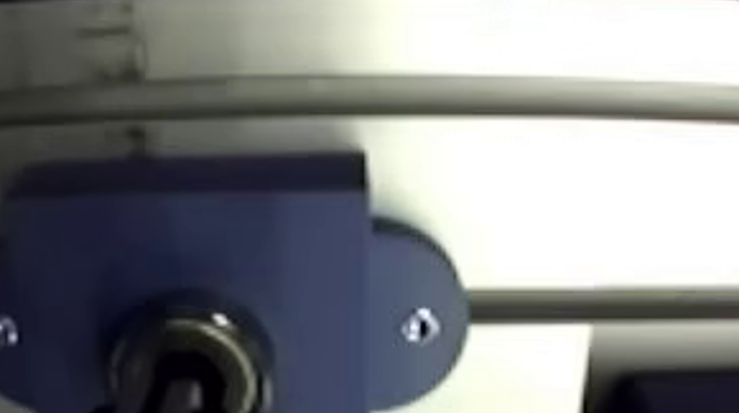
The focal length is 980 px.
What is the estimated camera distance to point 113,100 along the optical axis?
0.210 metres

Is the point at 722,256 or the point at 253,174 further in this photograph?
the point at 722,256

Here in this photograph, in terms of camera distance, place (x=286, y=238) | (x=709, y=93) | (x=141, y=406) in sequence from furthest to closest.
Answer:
1. (x=709, y=93)
2. (x=286, y=238)
3. (x=141, y=406)

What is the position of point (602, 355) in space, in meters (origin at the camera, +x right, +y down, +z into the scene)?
(0.057, 0.035, 0.231)

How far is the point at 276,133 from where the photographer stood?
0.209m

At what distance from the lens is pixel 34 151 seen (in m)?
0.209

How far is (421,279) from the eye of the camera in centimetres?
21.4

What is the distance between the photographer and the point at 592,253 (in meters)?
0.221

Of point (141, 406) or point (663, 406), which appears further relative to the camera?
point (663, 406)

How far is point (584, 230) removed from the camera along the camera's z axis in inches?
8.62

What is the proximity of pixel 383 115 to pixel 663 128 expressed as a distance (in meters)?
0.062

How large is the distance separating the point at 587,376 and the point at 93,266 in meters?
0.120

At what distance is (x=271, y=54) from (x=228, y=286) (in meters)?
0.049

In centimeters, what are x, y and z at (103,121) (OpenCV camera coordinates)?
(-5.8, -1.9, 20.8)

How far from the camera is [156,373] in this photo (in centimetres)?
18.6

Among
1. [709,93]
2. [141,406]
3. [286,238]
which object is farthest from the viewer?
[709,93]

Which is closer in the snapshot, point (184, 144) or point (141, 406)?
point (141, 406)

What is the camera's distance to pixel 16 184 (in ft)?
0.644

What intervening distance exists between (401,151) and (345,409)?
0.186 ft

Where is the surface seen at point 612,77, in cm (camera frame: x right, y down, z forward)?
(5.3, -2.9, 20.8)

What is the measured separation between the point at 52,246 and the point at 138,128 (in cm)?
3.3

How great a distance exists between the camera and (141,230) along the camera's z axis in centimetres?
19.3
